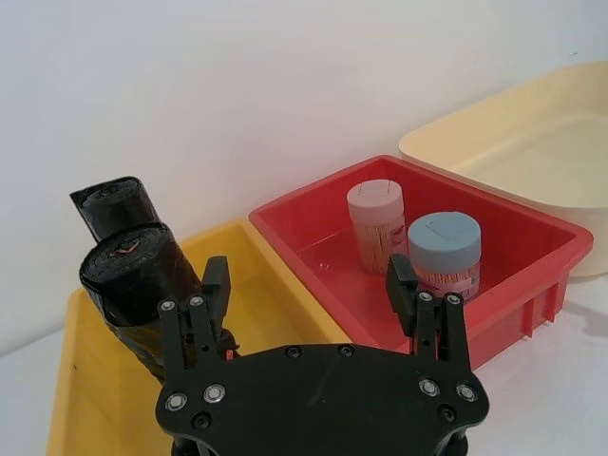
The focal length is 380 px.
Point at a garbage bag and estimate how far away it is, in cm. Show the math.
Location: (134, 285)
Edge pixels: (107, 325), (194, 272)
Apparent span = √((194 - 107)² + (325 - 272)²) = 102 px
Physical span ≈ 5.0 cm
Distance = focal length × physical span / apparent span = 380 × 5.0 / 102 = 18.6 cm
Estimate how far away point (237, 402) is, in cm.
9.7
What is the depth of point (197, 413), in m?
0.095
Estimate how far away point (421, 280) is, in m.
0.279
